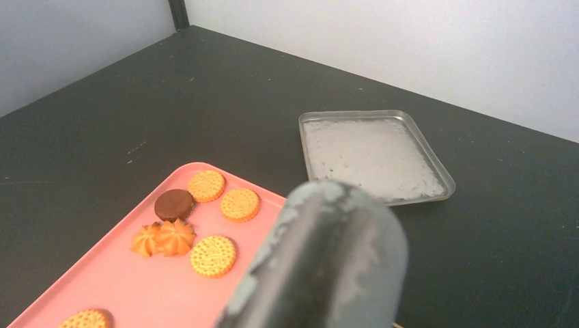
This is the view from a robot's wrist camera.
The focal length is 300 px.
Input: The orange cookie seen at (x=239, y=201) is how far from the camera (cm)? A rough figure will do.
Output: 36 cm.
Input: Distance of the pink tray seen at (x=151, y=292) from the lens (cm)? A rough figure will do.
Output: 30 cm.
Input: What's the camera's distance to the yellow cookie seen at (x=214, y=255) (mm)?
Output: 314 mm.
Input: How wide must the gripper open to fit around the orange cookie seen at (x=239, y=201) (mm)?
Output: 47 mm.
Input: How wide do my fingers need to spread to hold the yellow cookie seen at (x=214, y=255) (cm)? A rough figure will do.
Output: 5 cm.
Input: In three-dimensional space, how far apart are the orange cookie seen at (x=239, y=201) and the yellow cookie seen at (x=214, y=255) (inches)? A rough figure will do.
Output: 3 in.
